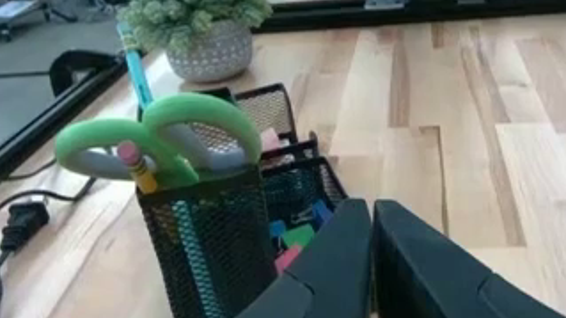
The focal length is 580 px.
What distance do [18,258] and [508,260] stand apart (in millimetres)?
286

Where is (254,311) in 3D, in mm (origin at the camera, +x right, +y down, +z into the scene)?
(-3, 17, 65)

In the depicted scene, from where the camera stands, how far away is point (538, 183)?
35.5 centimetres

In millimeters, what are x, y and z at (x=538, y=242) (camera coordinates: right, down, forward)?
(140, 46, 309)

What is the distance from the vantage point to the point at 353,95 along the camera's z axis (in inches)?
20.10

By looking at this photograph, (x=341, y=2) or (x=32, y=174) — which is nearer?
(x=32, y=174)

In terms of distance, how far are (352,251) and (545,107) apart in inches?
16.36

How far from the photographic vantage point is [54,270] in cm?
34.1

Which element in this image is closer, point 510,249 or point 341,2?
point 510,249

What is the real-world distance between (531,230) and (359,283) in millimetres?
281

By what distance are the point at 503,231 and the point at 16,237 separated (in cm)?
29.4

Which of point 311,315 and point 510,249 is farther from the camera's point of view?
point 510,249

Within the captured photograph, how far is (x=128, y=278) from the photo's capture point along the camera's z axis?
13.19 inches

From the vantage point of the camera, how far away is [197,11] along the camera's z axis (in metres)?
0.576

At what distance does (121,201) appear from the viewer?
40.1 cm

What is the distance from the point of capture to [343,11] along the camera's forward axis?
0.700 m

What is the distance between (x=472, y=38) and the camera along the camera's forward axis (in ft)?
1.930

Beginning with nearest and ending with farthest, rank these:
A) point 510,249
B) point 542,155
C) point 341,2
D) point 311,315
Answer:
point 311,315, point 510,249, point 542,155, point 341,2

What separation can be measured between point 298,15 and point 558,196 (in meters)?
0.455

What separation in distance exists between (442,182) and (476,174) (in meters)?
0.024

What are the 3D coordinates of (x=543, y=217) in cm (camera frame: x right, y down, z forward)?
(15.1, 3.4, 32.4)

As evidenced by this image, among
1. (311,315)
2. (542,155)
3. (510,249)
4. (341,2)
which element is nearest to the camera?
(311,315)

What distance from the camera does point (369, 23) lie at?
0.686 metres
